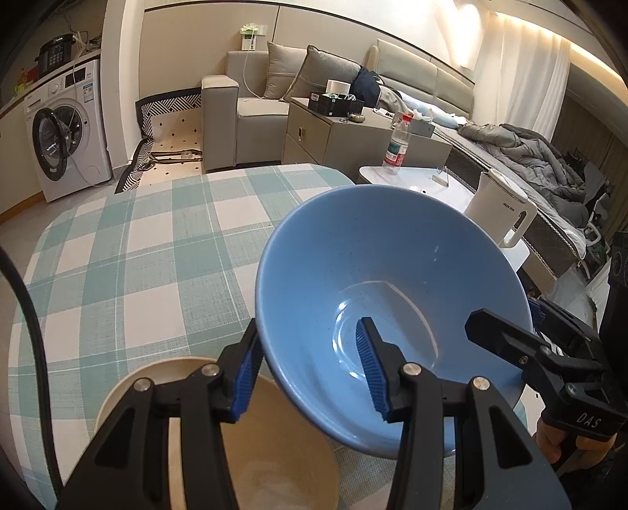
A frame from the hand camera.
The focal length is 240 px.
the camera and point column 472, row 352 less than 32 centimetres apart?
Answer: yes
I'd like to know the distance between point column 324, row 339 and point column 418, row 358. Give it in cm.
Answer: The distance is about 7.9 centimetres.
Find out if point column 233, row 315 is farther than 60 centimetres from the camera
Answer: no
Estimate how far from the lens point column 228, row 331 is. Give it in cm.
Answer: Depth: 23.3 centimetres.
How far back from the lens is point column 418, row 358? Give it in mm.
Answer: Point column 418, row 358 sits about 160 millimetres away.
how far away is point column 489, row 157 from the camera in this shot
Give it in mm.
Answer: It's roughly 1379 millimetres from the lens.
